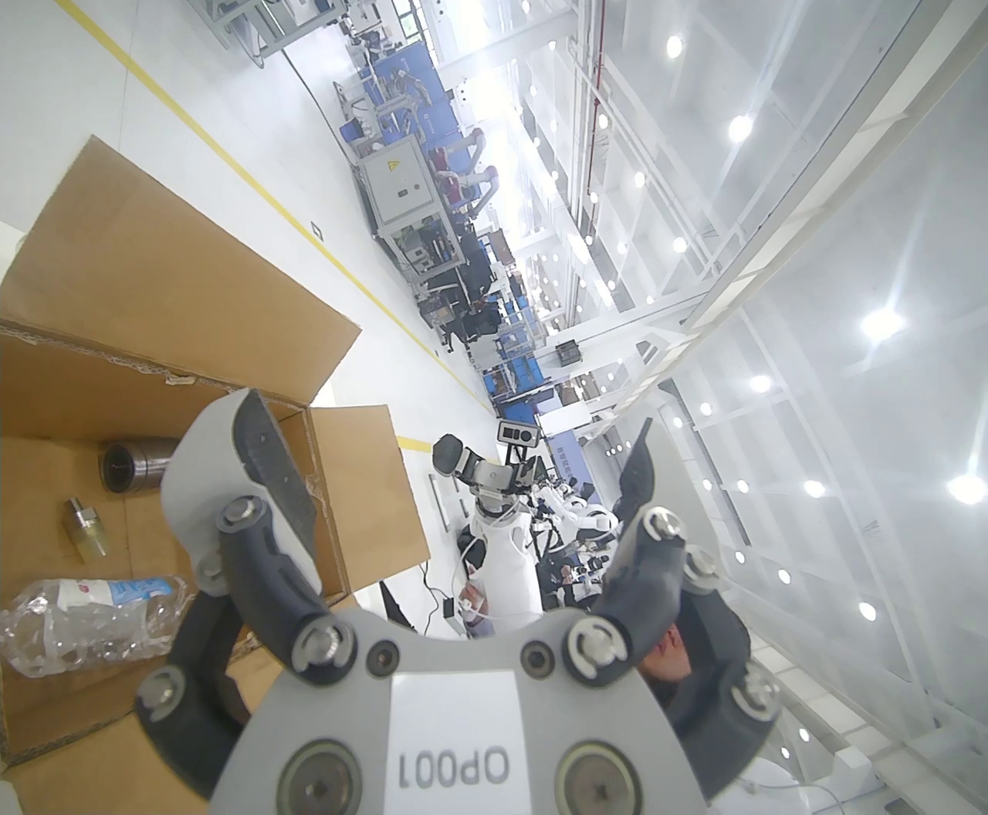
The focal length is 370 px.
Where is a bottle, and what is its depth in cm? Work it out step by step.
Position in the image: (86, 618)
Endpoints: (94, 579), (96, 671)
Span in pixels = sqrt((96 - 94)^2 + (671 - 579)^2) = 92 px
Actual span: about 7.1 cm
Distance from the camera = focal length * actual span / span in pixels = 370 * 7.1 / 92 = 28.6 cm
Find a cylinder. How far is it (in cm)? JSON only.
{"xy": [132, 465], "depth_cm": 34.1}
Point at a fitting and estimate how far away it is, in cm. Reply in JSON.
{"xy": [87, 529], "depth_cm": 31.0}
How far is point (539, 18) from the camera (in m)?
5.665
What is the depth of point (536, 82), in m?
6.977
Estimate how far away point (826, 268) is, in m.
4.237
